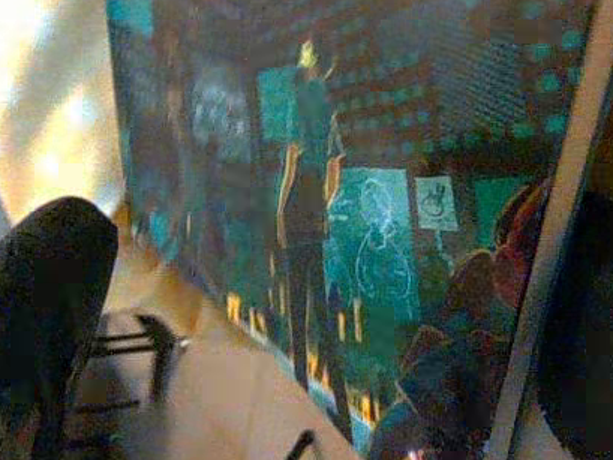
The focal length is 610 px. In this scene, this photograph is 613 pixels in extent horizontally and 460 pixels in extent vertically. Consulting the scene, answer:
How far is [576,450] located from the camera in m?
0.085

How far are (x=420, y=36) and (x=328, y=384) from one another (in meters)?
0.068

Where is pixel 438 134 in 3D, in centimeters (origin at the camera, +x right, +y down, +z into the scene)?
(1.6, -1.2, 7.6)

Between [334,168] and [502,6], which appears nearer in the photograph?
[502,6]

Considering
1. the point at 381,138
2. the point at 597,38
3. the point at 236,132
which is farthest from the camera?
the point at 236,132

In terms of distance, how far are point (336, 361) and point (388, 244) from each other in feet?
0.102

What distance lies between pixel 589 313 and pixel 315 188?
0.150ft

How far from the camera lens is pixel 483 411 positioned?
0.279ft

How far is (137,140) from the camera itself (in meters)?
0.172

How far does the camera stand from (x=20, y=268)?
7.2 cm

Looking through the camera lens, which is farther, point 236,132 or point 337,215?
point 236,132

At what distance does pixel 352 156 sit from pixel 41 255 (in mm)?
46

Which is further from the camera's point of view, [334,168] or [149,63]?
[149,63]

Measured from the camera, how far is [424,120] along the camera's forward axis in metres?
0.077

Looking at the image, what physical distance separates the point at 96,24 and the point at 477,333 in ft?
0.527

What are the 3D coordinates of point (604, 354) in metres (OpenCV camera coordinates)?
(0.036, 0.015, 0.075)

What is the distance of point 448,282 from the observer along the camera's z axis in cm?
8.3

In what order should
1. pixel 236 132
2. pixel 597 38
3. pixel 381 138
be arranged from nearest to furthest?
pixel 597 38 < pixel 381 138 < pixel 236 132

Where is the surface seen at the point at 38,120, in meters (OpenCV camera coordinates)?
(-0.098, -0.040, 0.212)

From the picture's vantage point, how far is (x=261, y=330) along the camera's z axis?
0.448 ft

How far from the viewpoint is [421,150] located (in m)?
0.079

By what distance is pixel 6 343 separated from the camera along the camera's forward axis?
63 millimetres
